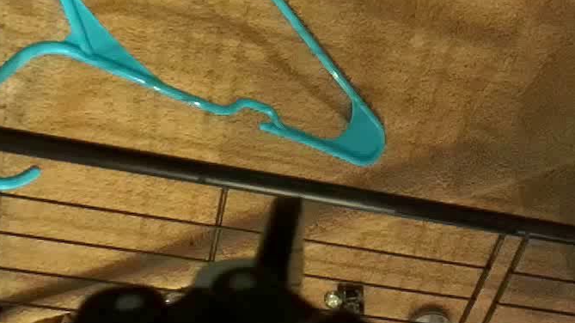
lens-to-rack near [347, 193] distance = 15 in
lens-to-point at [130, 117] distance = 21 in
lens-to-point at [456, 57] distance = 19 in
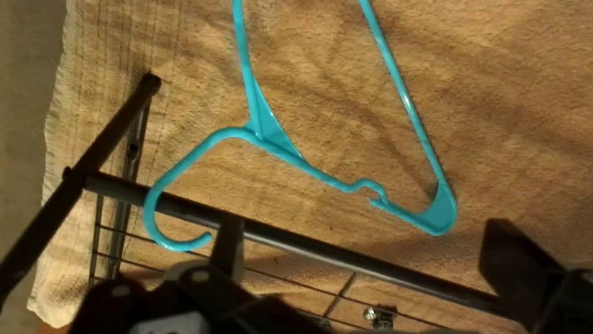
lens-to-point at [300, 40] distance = 14 in
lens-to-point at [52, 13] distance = 46 in
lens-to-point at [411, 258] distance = 20 in
